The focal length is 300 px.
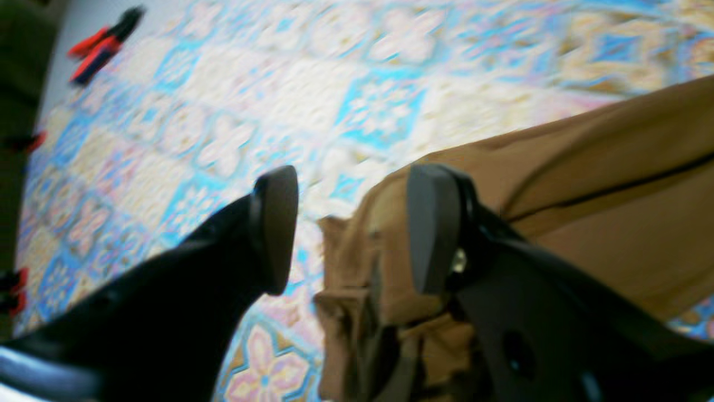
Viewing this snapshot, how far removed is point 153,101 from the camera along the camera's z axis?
0.457 meters

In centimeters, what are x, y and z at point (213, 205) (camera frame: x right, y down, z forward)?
(-16.5, 0.2, 33.5)

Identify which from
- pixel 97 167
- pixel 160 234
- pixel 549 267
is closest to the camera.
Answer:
pixel 549 267

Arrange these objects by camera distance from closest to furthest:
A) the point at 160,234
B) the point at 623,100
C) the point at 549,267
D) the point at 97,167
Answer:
the point at 549,267 → the point at 623,100 → the point at 160,234 → the point at 97,167

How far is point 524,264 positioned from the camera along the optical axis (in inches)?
2.61

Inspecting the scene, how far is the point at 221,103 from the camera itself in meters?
0.389

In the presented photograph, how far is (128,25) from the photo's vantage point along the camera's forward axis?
58.9 cm

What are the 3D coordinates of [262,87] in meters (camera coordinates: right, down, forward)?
(-0.122, -0.142, 0.367)

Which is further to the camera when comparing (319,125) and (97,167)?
(97,167)

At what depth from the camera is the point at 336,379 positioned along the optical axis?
219mm

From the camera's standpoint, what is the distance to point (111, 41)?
0.578 metres

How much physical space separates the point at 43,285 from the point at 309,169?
1.435ft

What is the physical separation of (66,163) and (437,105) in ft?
2.004

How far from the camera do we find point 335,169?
28.9cm

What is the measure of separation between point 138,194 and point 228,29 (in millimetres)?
264

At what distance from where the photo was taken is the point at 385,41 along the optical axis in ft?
1.041

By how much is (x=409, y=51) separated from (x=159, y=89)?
392mm

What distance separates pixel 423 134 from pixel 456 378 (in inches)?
7.32

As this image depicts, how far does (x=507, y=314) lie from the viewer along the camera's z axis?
2.84 inches

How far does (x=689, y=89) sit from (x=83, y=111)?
80.0 centimetres

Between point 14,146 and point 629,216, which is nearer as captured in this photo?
point 629,216

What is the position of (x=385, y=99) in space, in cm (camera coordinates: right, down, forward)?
(2.2, -10.1, 29.3)
